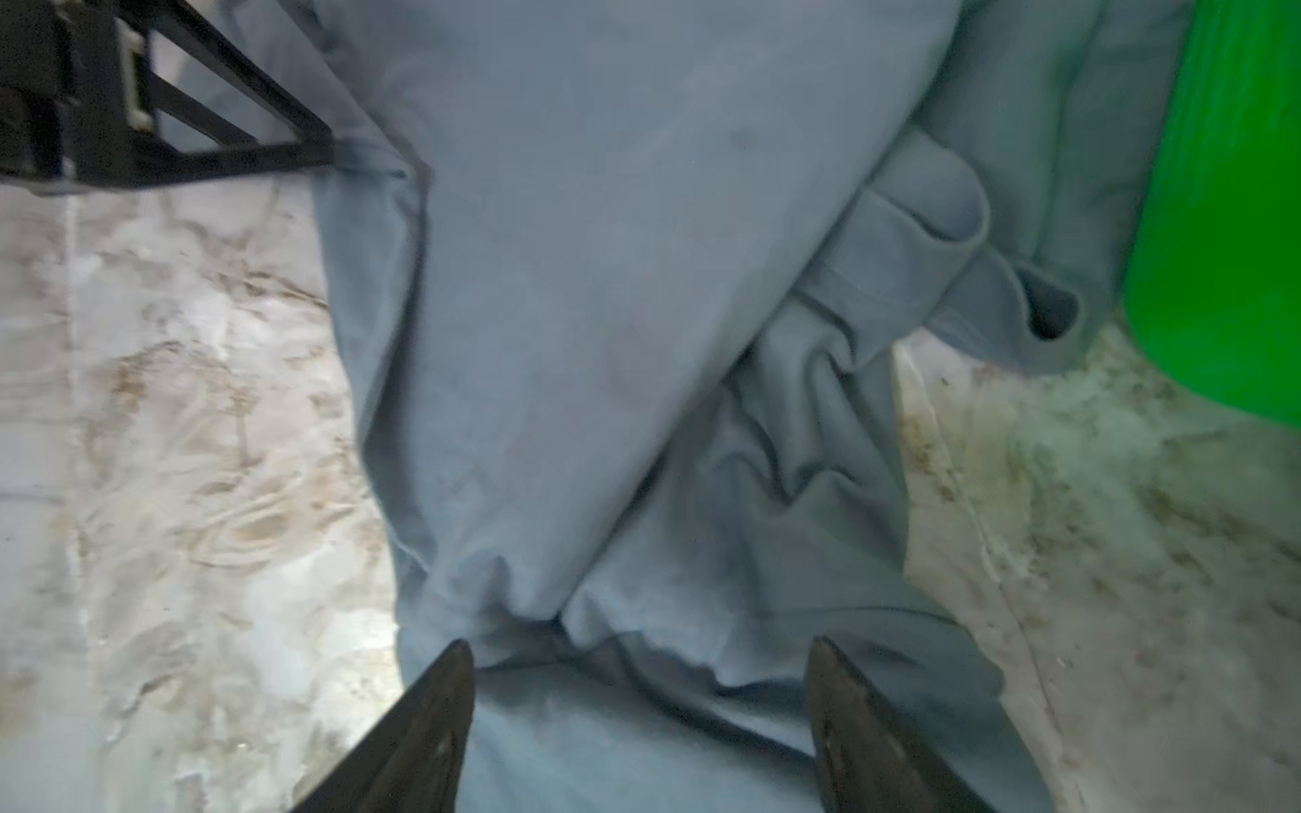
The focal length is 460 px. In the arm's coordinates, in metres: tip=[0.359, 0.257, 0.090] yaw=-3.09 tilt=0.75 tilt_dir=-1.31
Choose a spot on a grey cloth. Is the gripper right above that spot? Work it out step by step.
Grey cloth: pixel (648, 210)
Going straight down, the gripper lands at: (676, 608)
Offset right in the image ≈ -0.006 m
Offset up in the image ≈ 0.147 m
Image right, in the arm's axes = (cos(yaw), sin(yaw)) = (cos(-3.09), sin(-3.09)) = (-0.999, -0.052)
Image up, in the arm's axes = (-sin(yaw), cos(yaw)) = (0.052, -0.999)
Move = offset right × image right + offset up × image up = -0.006 × (-0.999, -0.052) + 0.147 × (0.052, -0.999) = (0.014, -0.147) m
Goal = tip + move = (0.359, 0.257) + (0.014, -0.147) = (0.373, 0.110) m
Distance to move = √(0.014² + (-0.147)²) = 0.148 m
Lined up (within 0.02 m)? 0.148 ≥ 0.02, so no
